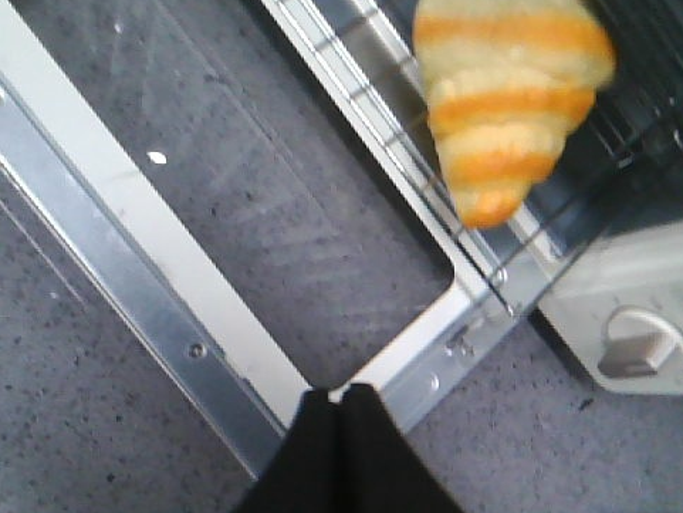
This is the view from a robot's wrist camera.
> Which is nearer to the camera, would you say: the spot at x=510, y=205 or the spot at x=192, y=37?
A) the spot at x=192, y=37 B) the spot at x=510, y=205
B
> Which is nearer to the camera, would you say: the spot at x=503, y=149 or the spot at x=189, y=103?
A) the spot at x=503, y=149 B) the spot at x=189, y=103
A
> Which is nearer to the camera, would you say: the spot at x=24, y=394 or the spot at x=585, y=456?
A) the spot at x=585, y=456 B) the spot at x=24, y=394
B
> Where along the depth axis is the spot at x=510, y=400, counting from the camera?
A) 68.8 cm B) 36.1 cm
B
